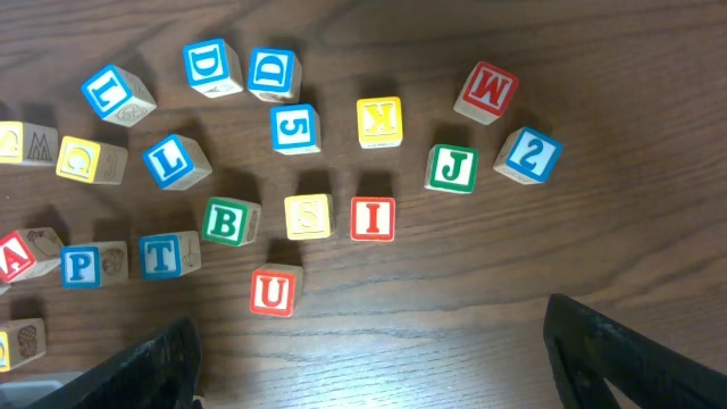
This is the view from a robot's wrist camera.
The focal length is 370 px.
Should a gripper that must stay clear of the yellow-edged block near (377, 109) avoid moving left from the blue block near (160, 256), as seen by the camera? no
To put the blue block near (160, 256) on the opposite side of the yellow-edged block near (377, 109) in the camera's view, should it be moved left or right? right
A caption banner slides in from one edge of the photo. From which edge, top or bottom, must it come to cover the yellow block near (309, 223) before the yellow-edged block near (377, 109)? bottom
